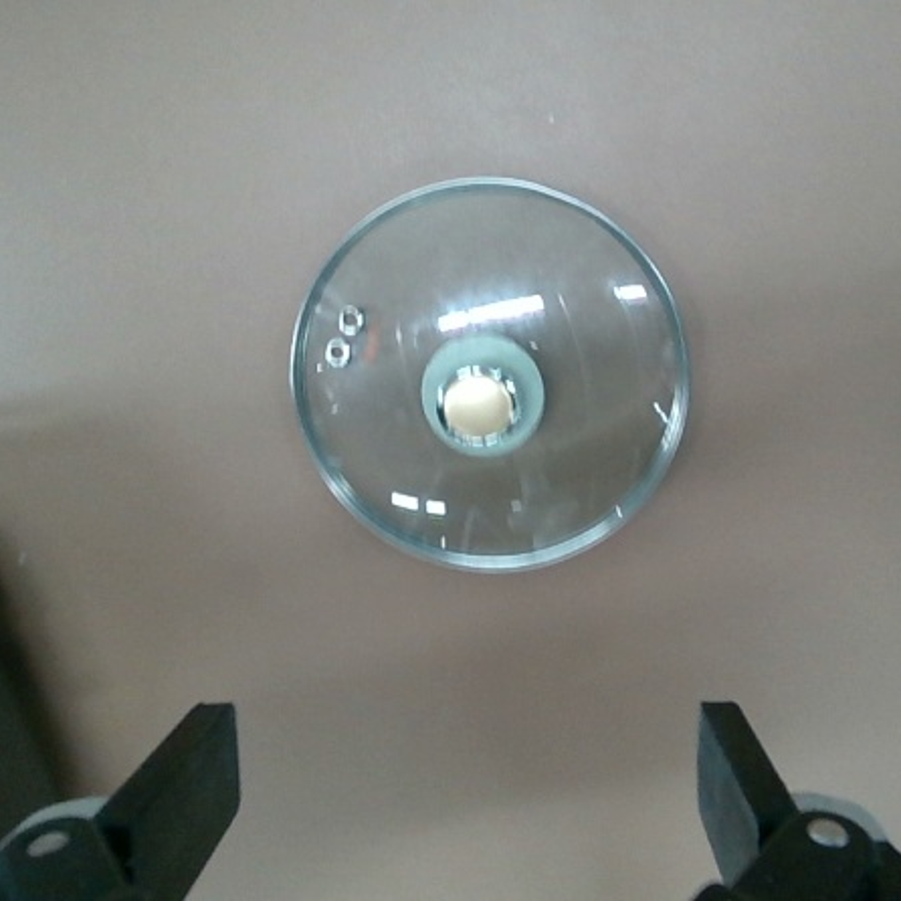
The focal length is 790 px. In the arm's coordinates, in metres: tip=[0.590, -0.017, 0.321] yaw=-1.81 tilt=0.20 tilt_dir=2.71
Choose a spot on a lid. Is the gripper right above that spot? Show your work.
Lid: pixel (493, 354)
Going straight down, the gripper lands at: (519, 395)
Gap right in the picture: about -0.014 m
Gap up in the picture: about 0.020 m
Picture right, in the arm's axes = (cos(yaw), sin(yaw)) = (cos(-1.81), sin(-1.81)) = (-0.237, -0.972)
Picture up, in the arm's axes = (-sin(yaw), cos(yaw)) = (0.972, -0.237)
Move = gap right * picture right + gap up * picture up = -0.014 * (-0.237, -0.972) + 0.020 * (0.972, -0.237) = (0.023, 0.009) m
New position = tip + move = (0.590, -0.017) + (0.023, 0.009) = (0.613, -0.008) m
Length of the move = sqrt(0.023^2 + 0.009^2) = 0.025 m
Lined up (within 0.02 m)? 0.025 >= 0.02, so no
